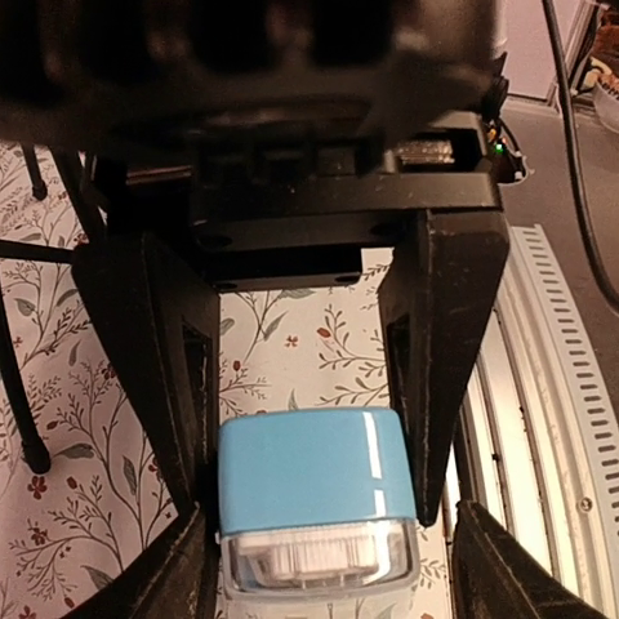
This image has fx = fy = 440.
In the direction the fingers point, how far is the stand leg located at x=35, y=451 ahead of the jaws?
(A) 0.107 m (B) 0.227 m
(A) 0.107 m
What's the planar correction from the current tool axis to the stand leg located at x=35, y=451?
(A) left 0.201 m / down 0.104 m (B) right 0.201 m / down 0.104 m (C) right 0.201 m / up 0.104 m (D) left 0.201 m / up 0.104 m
(A) left 0.201 m / down 0.104 m
